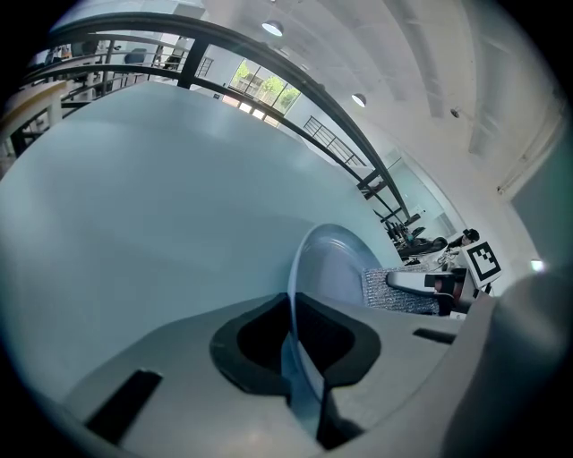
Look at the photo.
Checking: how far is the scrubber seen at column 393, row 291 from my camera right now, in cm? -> Approximately 16.3 cm.
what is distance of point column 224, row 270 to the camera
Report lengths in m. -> It's about 0.113 m away.
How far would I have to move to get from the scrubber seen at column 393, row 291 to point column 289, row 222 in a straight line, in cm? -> They're about 19.4 cm apart.
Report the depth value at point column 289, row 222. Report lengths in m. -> Roughly 0.208 m from the viewpoint.
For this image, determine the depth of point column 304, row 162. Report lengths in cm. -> Looks like 43.8 cm.
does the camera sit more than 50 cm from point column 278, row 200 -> nope
